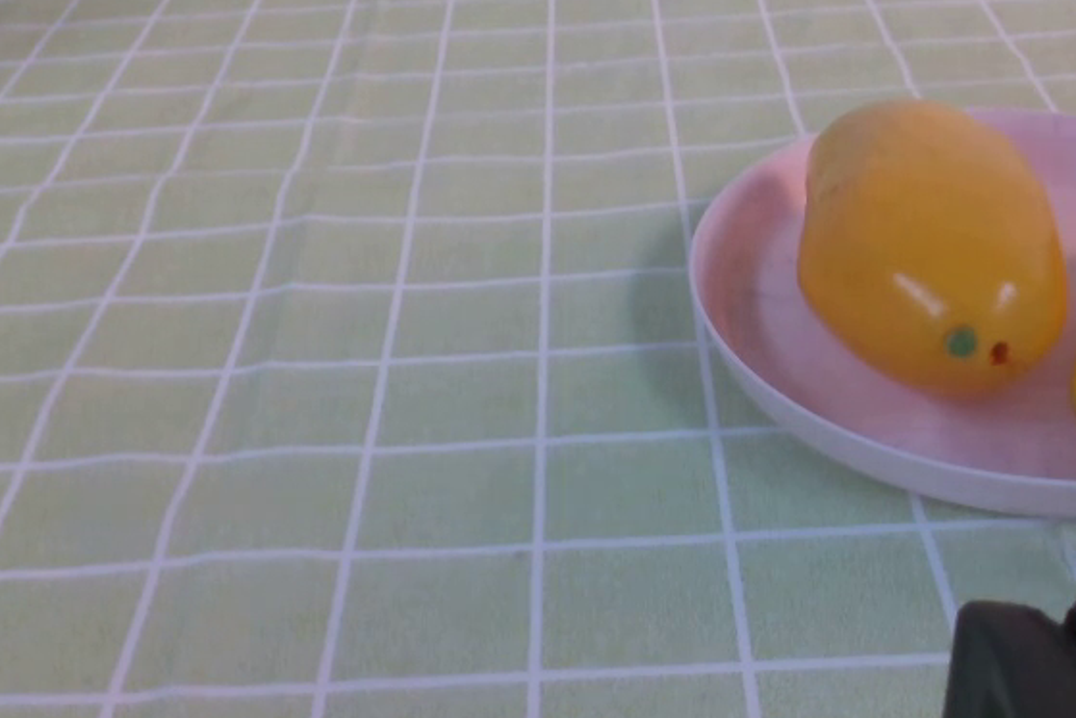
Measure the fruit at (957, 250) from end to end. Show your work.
Actual span ~ 6.7 cm
Endpoints: (802, 234), (1062, 262)
Apparent span = sqrt((1062 - 802)**2 + (262 - 234)**2) = 262 px
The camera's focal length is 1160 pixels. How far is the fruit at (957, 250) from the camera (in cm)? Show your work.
Depth = focal length * actual span / apparent span = 1160 * 6.7 / 262 = 29.7 cm
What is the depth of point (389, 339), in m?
0.368
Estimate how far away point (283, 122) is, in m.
0.485
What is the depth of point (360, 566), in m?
0.296
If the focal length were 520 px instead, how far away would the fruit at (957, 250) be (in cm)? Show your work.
Depth = focal length * actual span / apparent span = 520 * 6.7 / 262 = 13.3 cm
